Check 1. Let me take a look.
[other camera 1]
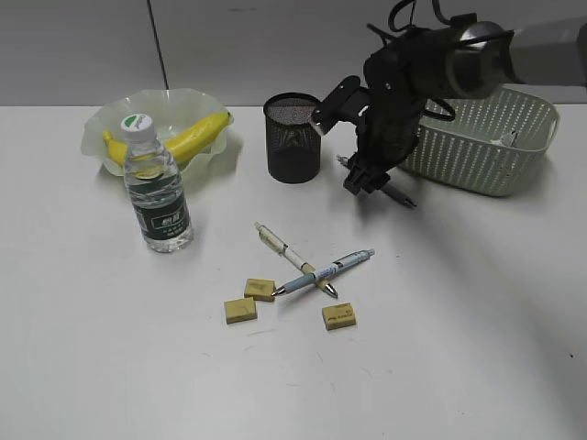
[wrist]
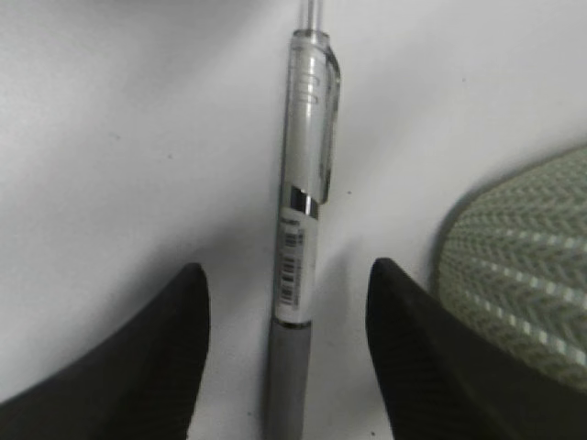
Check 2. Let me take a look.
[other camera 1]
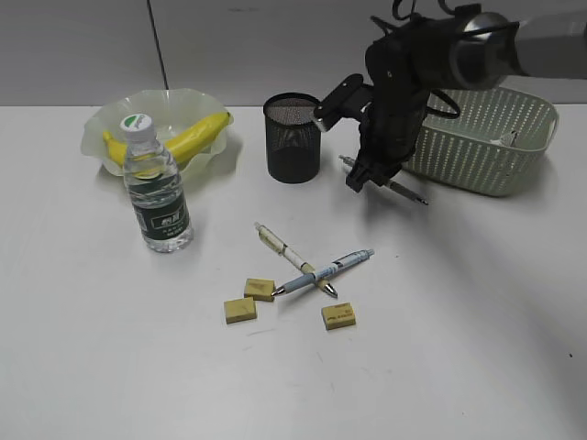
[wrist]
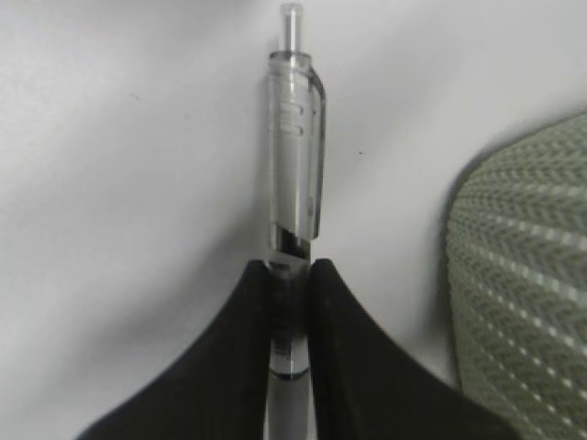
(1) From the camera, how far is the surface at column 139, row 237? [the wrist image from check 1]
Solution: 117 mm
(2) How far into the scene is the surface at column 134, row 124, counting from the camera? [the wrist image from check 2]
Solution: 119 mm
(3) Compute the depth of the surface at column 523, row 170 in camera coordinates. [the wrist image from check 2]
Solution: 127 mm
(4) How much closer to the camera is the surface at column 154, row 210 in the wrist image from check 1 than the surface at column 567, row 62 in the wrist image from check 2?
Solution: 42 mm
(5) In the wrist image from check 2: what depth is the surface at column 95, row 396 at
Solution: 134 mm
